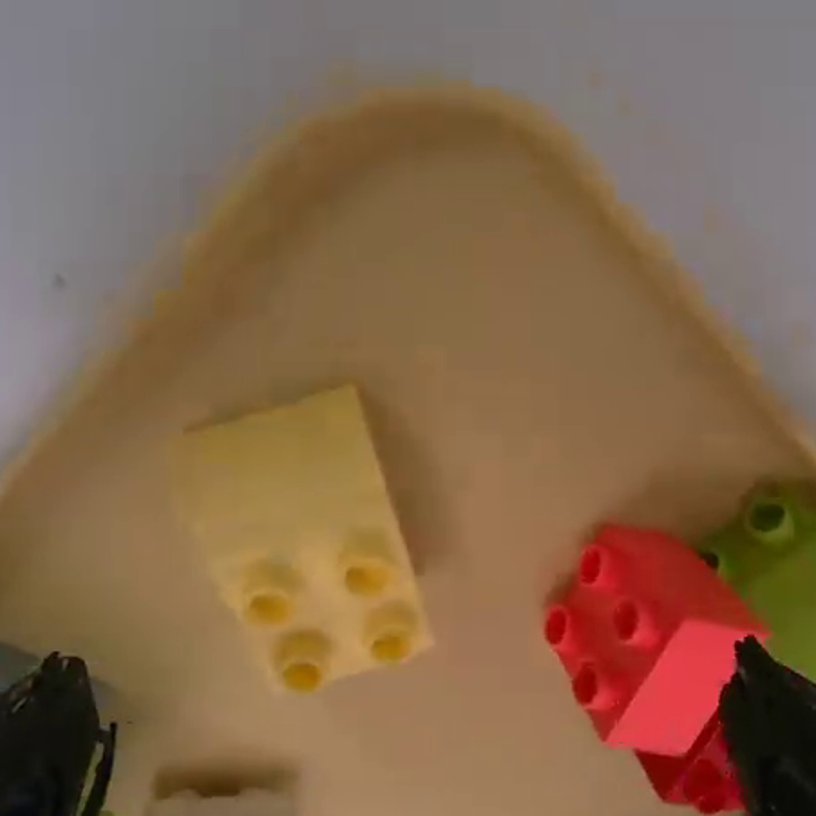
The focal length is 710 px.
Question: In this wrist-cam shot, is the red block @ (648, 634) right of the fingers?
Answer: yes

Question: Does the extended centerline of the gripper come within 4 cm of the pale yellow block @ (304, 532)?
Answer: yes

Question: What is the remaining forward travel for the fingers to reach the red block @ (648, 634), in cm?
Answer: It's 2.8 cm.

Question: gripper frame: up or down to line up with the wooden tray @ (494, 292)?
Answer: You'd move up.

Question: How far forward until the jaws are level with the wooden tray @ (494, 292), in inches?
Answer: Close to 2.0 in.

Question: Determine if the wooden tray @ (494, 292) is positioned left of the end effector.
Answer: no

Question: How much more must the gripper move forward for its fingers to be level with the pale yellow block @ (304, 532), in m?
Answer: About 0.027 m, forward only.

